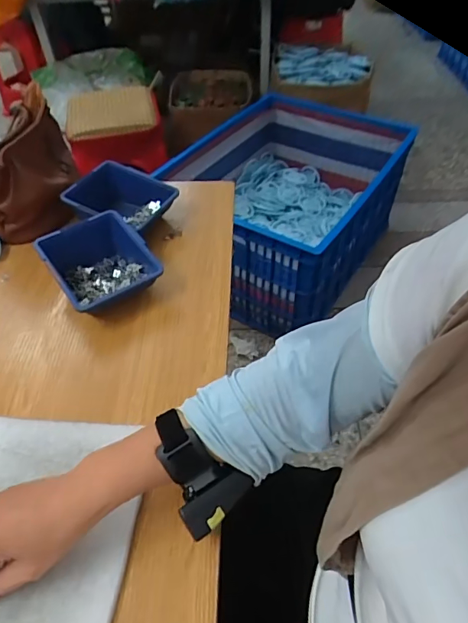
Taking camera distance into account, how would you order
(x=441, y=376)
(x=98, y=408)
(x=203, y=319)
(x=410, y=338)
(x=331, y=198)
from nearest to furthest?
(x=441, y=376), (x=410, y=338), (x=98, y=408), (x=203, y=319), (x=331, y=198)

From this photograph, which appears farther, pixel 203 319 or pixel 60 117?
pixel 60 117

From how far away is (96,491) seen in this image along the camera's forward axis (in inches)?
13.92

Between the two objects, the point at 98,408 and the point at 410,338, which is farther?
the point at 98,408

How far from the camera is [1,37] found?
1.766 meters

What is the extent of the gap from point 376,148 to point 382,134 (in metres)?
0.090

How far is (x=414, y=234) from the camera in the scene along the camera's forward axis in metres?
1.728

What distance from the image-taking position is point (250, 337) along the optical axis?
4.655 ft

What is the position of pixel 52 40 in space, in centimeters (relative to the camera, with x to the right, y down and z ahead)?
(-67.3, -100.8, 167.6)

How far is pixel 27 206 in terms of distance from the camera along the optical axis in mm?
652

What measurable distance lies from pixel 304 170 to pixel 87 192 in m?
1.213

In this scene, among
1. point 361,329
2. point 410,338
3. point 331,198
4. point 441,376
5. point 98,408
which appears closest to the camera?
point 441,376

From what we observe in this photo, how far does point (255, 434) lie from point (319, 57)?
6.160ft

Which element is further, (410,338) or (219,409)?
(219,409)

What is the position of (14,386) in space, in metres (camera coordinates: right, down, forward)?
(-0.251, 0.086, 0.517)

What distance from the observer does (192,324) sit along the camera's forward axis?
585 mm

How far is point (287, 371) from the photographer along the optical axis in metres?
0.371

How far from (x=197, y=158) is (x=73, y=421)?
1.162 metres

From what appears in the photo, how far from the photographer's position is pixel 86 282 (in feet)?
2.017

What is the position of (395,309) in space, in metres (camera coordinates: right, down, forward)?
(0.098, -0.001, 0.275)

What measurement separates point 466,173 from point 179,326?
1.913 m

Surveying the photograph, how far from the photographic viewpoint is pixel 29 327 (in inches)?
22.83

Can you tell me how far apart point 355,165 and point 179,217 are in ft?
3.950
